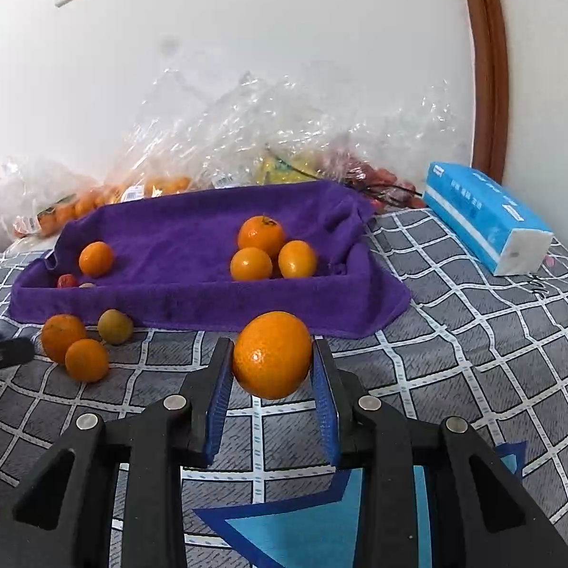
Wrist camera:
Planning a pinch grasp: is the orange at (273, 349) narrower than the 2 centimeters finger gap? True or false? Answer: false
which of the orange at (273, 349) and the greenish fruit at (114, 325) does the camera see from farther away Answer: The greenish fruit is the more distant one.
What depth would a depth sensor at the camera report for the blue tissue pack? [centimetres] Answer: The camera is 21.3 centimeters from the blue tissue pack.
